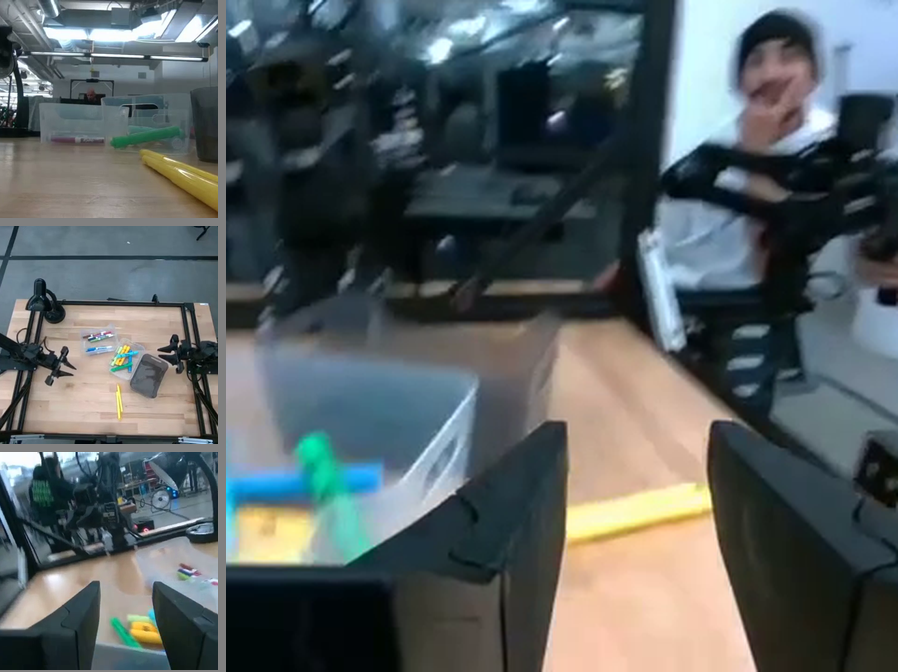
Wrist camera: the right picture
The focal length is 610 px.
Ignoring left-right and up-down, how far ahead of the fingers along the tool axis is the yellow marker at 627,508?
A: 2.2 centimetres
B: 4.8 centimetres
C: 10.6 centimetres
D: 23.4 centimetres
D
